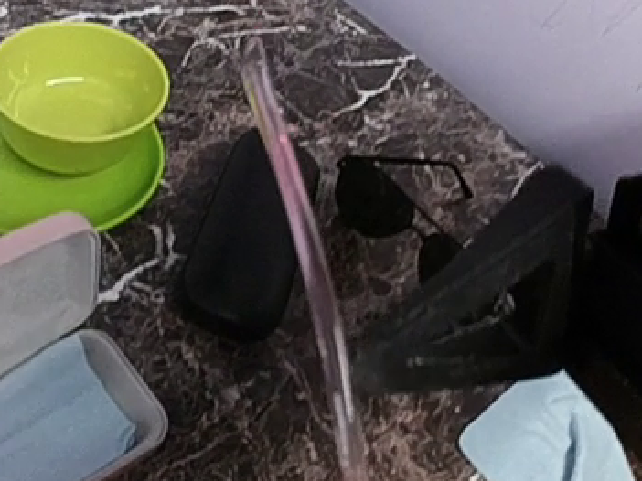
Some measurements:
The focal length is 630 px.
The camera sees the point at 68,289 at a depth of 28.0 centimeters.
The point at 507,370 lies at roughly 17.7 centimeters from the camera.
The estimated depth of the point at 108,222 from the camera is 33.5 centimeters.
The depth gap between the point at 32,130 and the farther point at 520,430 is 6.1 centimeters.
